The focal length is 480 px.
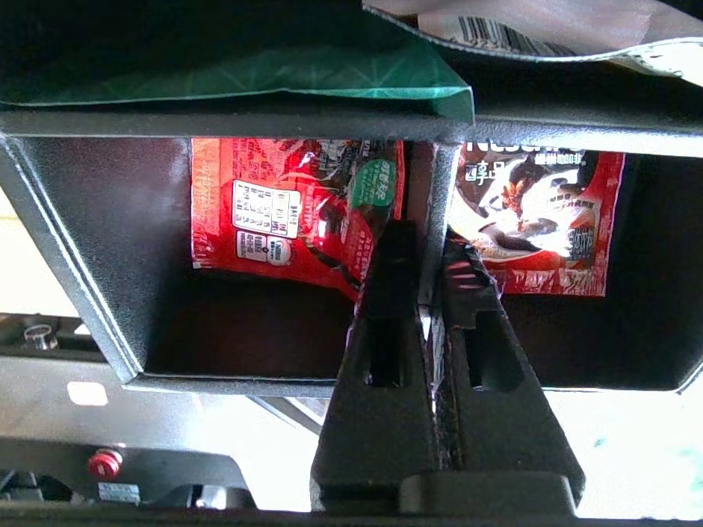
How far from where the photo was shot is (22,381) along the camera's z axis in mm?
451

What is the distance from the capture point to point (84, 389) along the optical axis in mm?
443

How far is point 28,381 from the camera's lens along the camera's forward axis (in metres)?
0.449

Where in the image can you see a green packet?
(231,71)

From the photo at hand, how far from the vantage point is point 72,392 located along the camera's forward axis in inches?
17.52

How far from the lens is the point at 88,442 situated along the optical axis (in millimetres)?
455

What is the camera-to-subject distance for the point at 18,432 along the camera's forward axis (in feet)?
1.516

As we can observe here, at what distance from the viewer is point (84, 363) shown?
44.1cm

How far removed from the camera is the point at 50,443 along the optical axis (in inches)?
18.12
